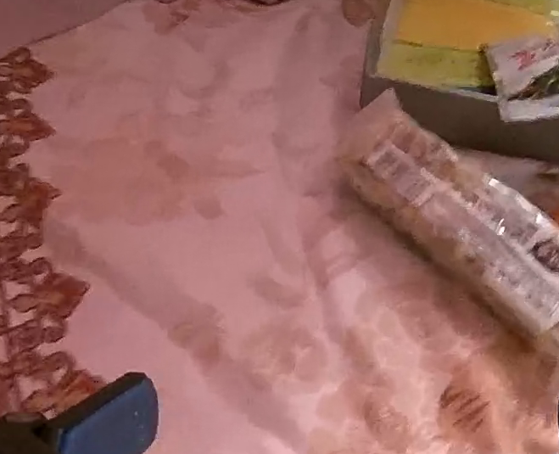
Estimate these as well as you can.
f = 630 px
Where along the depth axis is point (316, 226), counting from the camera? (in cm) 27.7
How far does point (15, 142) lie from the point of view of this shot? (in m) 0.298
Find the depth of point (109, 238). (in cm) 26.7
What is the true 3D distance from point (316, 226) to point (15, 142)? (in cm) 15.8
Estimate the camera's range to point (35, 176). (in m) 0.286
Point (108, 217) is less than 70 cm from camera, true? yes
